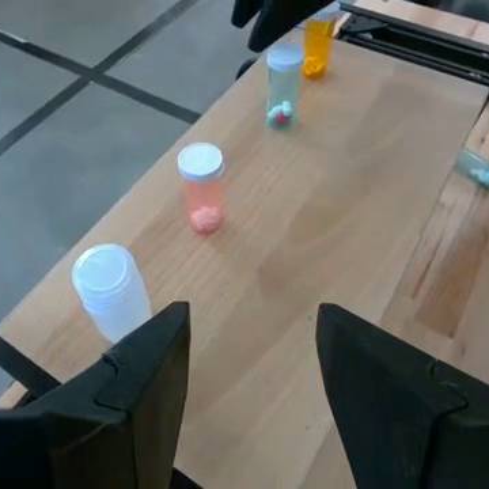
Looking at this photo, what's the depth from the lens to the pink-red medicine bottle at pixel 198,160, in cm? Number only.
25.5

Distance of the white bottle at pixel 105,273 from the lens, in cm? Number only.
21.9

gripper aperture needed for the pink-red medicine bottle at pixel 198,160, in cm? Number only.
2.2

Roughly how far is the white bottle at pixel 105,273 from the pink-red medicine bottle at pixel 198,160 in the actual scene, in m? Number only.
0.085

